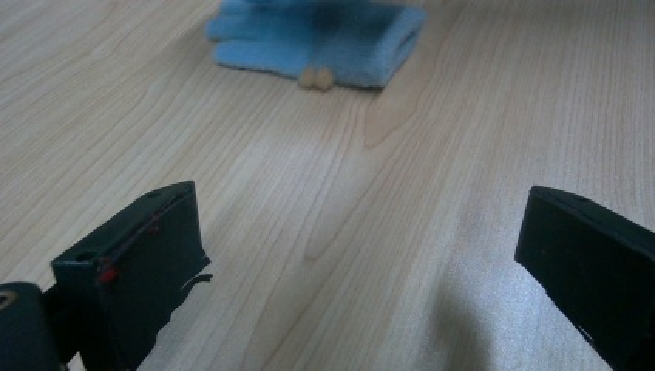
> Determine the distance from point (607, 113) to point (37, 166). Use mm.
274 mm.
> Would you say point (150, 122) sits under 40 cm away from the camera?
Yes.
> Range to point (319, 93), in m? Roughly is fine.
0.18 m.
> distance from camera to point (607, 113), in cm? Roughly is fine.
16 cm.
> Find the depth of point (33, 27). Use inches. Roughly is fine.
9 in.
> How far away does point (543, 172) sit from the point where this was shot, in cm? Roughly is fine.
14 cm.
